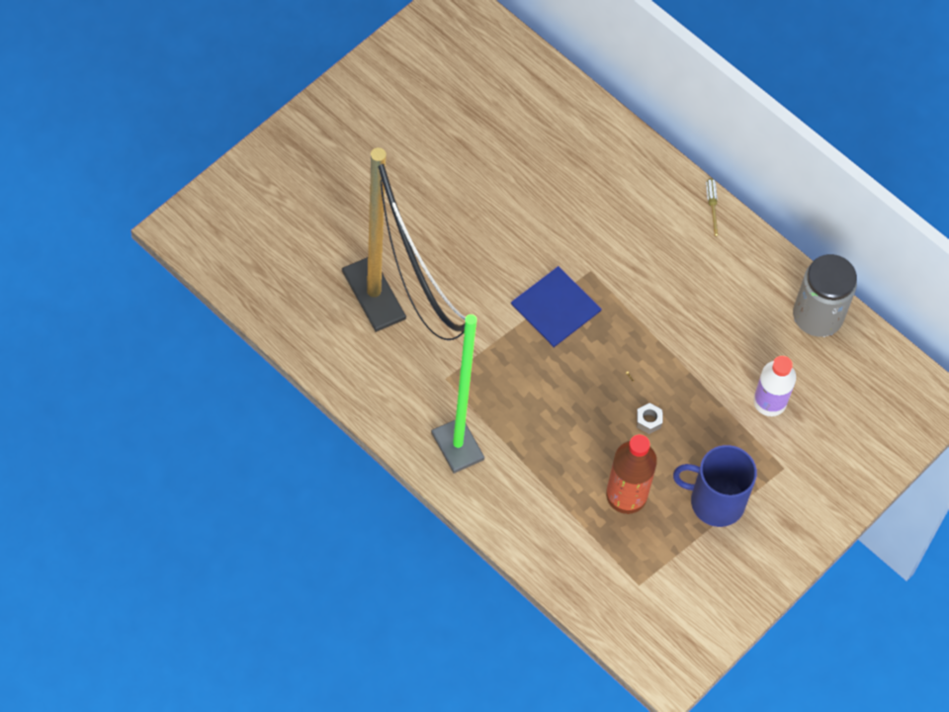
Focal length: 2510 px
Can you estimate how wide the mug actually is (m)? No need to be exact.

0.1

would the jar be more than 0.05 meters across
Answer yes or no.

Yes.

